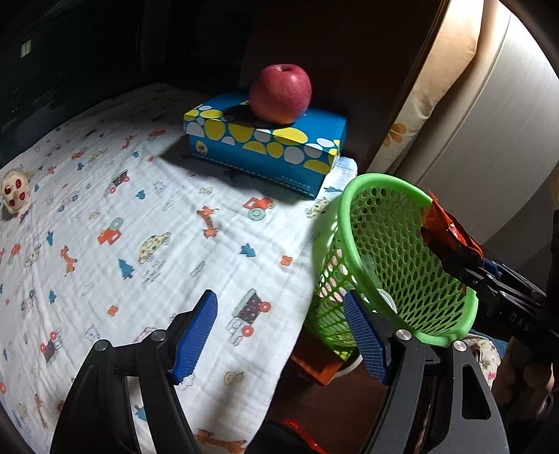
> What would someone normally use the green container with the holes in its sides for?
Holding and carrying things
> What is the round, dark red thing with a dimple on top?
It looks like an apple.
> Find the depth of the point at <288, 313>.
It's about 0.207 m away.
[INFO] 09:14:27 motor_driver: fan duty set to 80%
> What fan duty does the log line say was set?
The fan duty was set to 80%.
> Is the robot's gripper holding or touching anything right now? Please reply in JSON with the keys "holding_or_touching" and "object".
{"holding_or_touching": false, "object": null}
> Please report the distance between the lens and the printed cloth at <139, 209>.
Maybe 0.248 m.
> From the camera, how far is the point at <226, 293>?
That's 0.209 m.
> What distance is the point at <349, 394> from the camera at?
That's 0.644 m.
